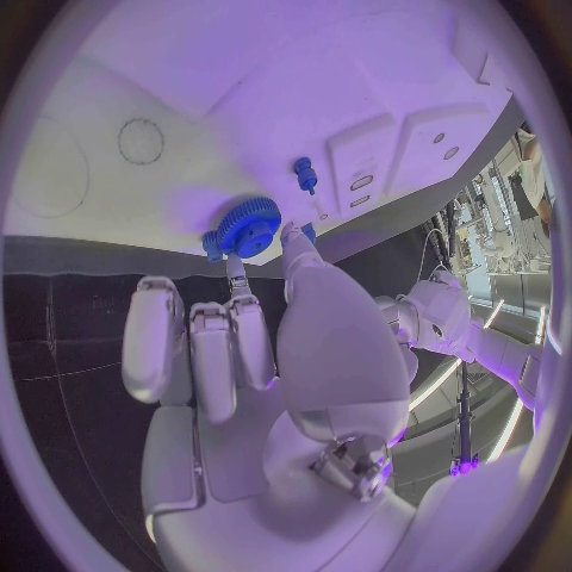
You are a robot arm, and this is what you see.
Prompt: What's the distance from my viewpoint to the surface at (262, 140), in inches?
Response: Approximately 3.2 in.

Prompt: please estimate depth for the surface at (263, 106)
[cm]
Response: Maybe 6.1 cm.

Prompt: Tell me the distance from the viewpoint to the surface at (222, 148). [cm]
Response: 7.7 cm, roughly.

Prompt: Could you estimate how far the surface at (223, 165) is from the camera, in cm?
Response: Maybe 8.9 cm.

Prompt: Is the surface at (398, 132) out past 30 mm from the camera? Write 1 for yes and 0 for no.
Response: 1

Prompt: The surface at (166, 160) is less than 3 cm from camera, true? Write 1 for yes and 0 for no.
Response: 0

